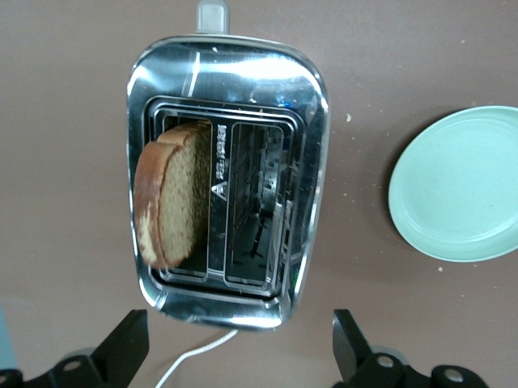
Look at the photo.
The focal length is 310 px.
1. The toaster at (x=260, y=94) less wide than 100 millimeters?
No
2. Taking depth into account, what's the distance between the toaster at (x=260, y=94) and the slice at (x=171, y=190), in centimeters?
My estimate is 9.0 centimeters.
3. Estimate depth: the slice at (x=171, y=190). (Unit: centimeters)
About 21.8 centimeters from the camera.
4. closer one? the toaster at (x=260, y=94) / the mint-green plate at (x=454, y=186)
The toaster.
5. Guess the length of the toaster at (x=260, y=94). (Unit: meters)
Around 0.242 meters, longest side.
